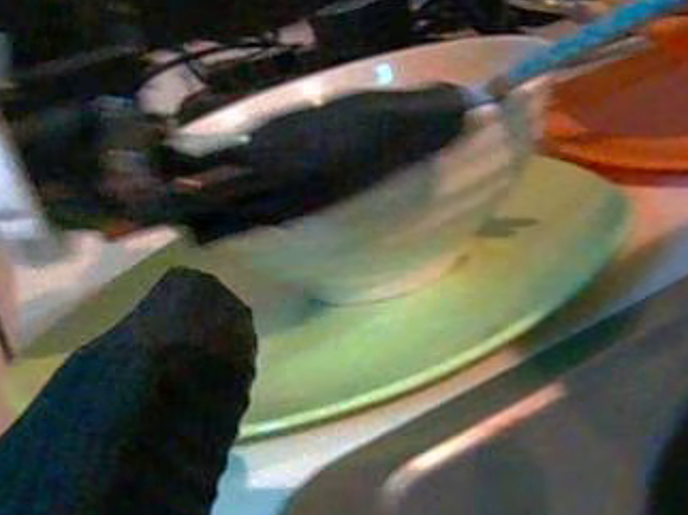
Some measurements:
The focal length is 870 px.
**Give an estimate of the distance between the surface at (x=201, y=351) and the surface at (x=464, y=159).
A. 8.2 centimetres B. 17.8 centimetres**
B

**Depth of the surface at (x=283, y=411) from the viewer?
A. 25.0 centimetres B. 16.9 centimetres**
A

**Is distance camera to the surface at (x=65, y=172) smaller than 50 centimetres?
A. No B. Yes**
B

